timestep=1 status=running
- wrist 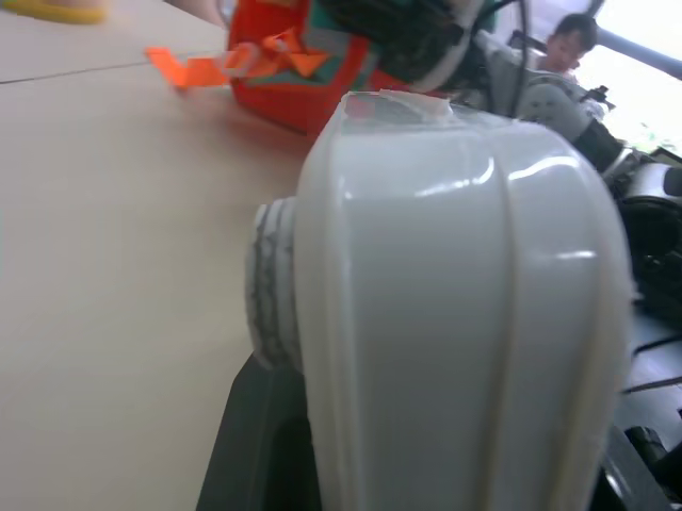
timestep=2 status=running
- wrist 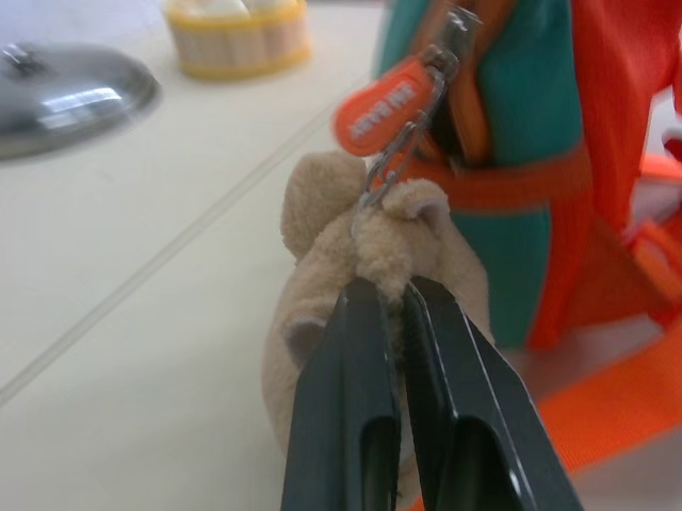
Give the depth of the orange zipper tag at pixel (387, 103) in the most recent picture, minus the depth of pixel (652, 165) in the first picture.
-23.2 cm
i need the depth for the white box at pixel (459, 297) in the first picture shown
5.1 cm
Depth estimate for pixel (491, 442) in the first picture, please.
5.5 cm
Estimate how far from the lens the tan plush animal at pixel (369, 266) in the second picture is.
9.1 cm
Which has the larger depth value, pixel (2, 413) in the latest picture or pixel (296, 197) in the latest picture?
Pixel (2, 413) in the latest picture
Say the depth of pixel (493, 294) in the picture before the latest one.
5.1 cm
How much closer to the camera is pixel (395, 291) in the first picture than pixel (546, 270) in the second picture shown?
9.3 cm
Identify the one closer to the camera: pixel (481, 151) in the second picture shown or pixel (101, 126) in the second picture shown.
Pixel (481, 151) in the second picture shown
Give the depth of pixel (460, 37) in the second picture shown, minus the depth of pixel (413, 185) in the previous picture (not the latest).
4.7 cm
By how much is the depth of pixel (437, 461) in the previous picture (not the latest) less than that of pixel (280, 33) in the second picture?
38.9 cm
